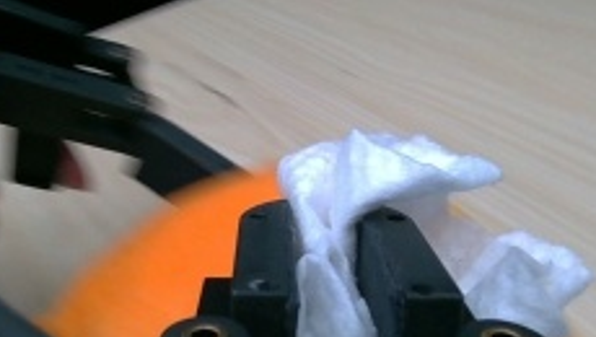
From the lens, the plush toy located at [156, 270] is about 107 millimetres away.
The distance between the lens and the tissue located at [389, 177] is 95 millimetres.
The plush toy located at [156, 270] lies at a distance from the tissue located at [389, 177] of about 48 millimetres.
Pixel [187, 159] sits 165 millimetres from the camera.
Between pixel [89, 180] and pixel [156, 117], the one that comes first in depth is pixel [156, 117].
